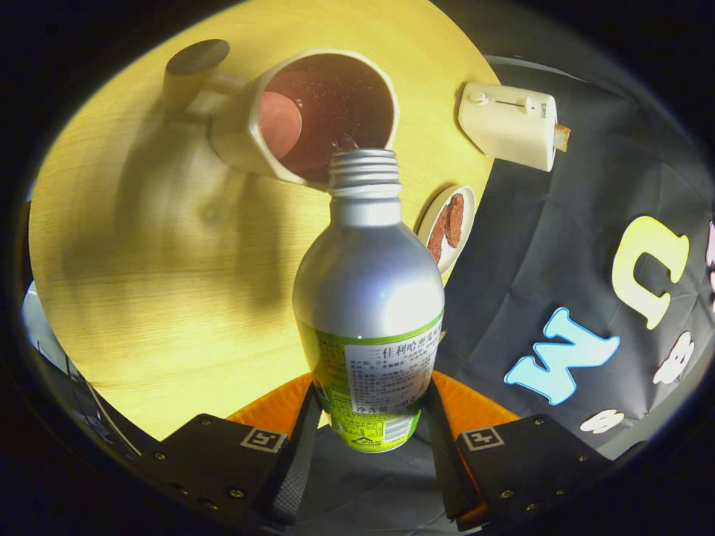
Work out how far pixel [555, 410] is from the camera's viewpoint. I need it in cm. 46.2 centimeters.
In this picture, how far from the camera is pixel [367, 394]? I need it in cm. 8.9 centimeters.
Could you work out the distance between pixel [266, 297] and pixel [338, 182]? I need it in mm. 204 millimeters.
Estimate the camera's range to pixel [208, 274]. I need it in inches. 7.7 inches.
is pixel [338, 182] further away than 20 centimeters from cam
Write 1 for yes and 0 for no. 0
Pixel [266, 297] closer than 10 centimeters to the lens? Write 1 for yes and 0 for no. 0
